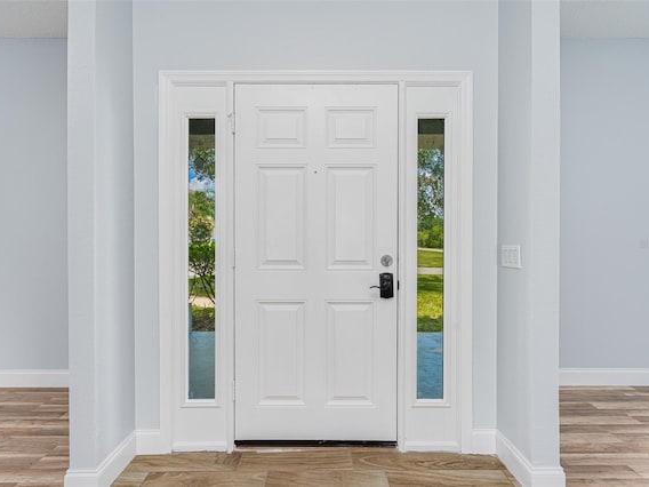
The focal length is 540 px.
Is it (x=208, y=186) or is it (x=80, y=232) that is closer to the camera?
(x=80, y=232)

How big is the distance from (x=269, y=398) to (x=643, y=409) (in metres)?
2.52

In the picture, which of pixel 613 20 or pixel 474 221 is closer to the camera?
pixel 474 221

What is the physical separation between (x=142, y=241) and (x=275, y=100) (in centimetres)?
106

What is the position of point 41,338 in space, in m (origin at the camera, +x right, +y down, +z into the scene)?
(-2.14, 0.72, 4.08)

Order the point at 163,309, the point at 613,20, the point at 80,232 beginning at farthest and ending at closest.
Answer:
the point at 613,20 > the point at 163,309 > the point at 80,232

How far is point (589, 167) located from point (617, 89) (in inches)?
24.5

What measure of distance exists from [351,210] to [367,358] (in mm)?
812

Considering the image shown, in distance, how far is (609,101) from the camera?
4.12 metres

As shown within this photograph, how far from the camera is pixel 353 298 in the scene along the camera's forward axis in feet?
9.77

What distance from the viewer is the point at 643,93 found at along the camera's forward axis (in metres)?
4.13

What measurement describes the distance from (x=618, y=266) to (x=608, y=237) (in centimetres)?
24

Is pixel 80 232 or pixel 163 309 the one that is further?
pixel 163 309

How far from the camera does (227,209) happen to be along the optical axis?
116 inches

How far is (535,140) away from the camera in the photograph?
8.22 ft

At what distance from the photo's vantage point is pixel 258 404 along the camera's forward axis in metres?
2.96

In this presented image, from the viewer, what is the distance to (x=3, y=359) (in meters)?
4.07

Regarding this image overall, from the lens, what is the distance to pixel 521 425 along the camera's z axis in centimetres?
261

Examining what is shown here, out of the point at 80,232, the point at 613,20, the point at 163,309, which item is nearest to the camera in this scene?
the point at 80,232

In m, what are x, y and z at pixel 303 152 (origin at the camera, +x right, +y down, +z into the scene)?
(-0.12, -0.50, 2.96)

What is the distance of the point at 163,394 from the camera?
2.91 metres

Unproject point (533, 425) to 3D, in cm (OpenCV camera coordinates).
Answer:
(96, 84, 250)

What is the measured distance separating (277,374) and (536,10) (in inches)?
87.0
